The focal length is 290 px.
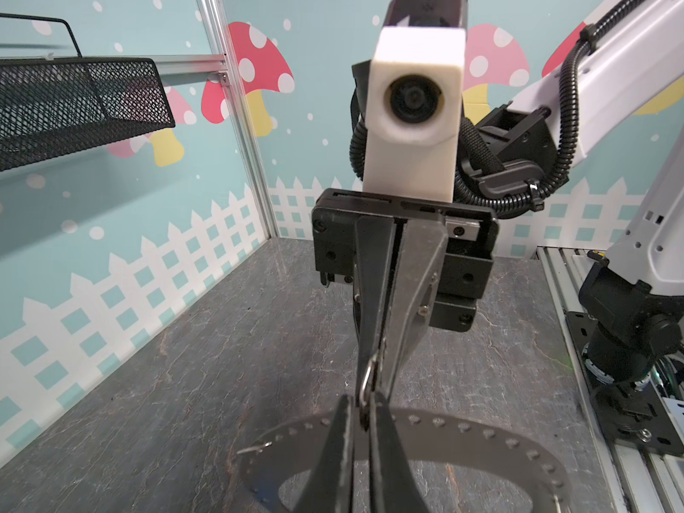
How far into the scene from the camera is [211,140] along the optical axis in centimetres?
70.1

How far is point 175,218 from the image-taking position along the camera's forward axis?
643 mm

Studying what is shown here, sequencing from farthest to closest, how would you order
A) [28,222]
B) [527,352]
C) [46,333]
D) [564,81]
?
[46,333], [28,222], [527,352], [564,81]

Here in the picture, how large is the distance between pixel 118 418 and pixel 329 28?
0.74 metres

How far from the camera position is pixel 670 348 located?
0.29m

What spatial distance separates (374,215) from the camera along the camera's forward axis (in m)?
0.15

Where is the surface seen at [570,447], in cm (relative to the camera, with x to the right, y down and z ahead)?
(25.9, 20.2, 31.3)

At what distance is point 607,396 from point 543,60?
19.92 inches

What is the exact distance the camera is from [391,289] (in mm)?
126

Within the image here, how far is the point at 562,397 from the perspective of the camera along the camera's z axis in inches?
14.04

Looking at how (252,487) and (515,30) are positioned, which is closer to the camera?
(252,487)

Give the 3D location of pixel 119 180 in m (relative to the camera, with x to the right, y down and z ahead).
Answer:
(-0.399, -0.129, 0.542)

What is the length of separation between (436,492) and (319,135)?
0.67 m

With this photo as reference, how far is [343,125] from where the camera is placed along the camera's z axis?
674 mm

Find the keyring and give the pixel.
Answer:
[369, 377]

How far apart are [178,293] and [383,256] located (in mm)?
660

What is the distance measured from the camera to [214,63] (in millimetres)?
662

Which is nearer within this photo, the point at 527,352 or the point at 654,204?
the point at 654,204
